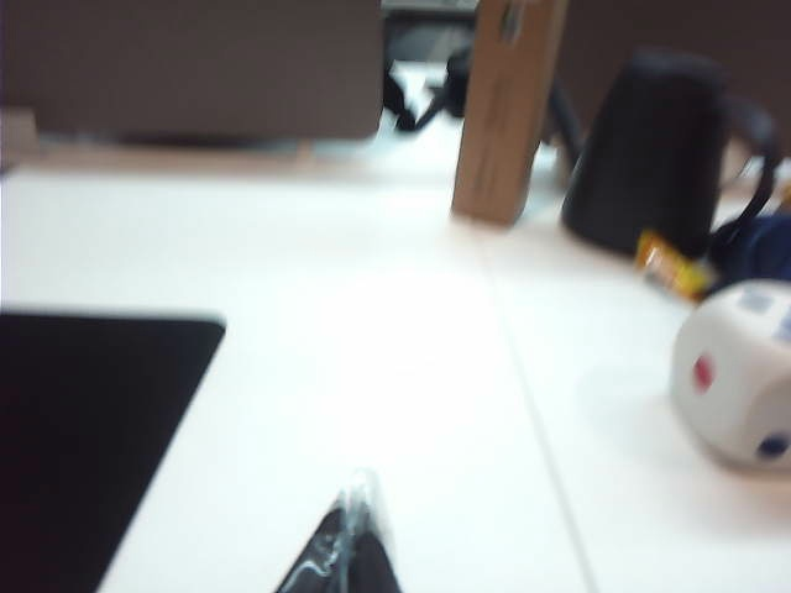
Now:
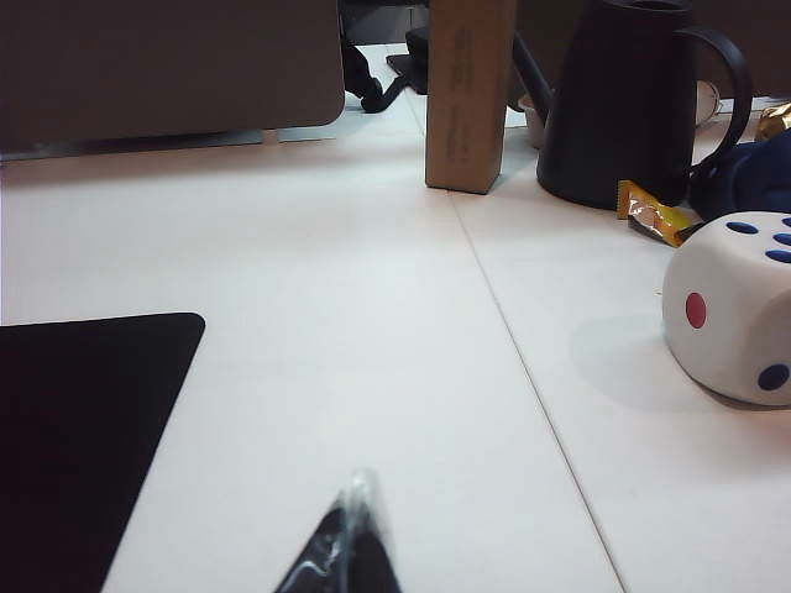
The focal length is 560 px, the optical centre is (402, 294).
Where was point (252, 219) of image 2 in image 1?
[280, 228]
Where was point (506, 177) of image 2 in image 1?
[531, 211]
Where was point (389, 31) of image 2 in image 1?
[430, 49]
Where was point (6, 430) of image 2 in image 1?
[26, 412]
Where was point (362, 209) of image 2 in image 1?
[387, 229]
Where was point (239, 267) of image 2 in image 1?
[262, 275]
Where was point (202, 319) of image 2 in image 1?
[222, 321]
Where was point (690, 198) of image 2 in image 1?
[709, 257]
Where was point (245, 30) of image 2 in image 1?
[293, 43]
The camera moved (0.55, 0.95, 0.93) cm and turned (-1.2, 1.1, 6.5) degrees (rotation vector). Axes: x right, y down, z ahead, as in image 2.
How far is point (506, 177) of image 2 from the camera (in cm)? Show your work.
In image 1: (531, 211)
Lens distortion: small
Corrected for the turn = (531, 211) rotated by (1.2, -1.1, -6.5) degrees = (509, 186)
Shift in y = 186 − 177 = 9 px, too small to triangulate
Depth ≈ 60.2 cm
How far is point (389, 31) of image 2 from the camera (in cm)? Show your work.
In image 1: (430, 49)
Lens distortion: small
Corrected for the turn = (430, 49) rotated by (1.2, -1.1, -6.5) degrees = (391, 34)
Shift in y = 34 − 31 = 3 px, too small to triangulate
Depth ≈ 327.4 cm
